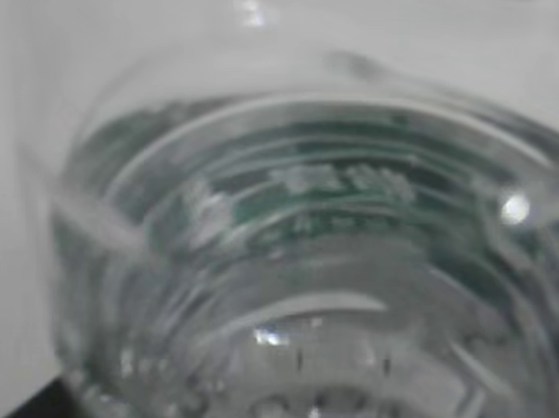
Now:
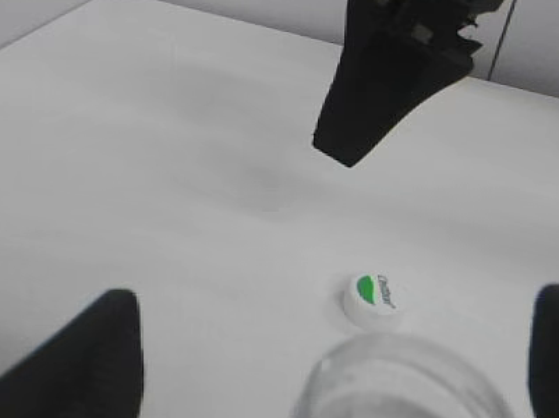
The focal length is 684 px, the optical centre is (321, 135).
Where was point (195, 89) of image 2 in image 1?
out of view
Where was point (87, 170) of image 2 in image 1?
out of view
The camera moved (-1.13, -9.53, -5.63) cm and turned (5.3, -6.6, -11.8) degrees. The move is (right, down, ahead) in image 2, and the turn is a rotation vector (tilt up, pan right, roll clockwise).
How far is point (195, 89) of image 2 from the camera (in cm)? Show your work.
Same point in image 1: out of view, so can't triangulate
Estimated depth ≈ 53.4 cm
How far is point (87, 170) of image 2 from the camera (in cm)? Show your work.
Same point in image 1: out of view, so can't triangulate
Estimated depth ≈ 41.1 cm
